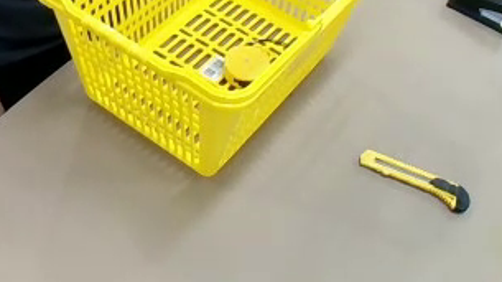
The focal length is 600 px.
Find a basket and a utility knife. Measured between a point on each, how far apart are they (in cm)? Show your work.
Basket: pixel (130, 81), depth ≈ 57.5 cm
Utility knife: pixel (417, 180), depth ≈ 69.8 cm
Gap across the image ≈ 33.4 cm
Depth gap = 69.8 - 57.5 = 12.3 cm
Total distance = √(gap across the image² + depth gap²) = √(33.4² + 12.3²) = 35.6 cm
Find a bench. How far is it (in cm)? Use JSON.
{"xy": [213, 266], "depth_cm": 61.6}
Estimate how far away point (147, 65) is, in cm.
50.0
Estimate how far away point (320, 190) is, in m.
0.680
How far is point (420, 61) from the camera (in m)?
0.816
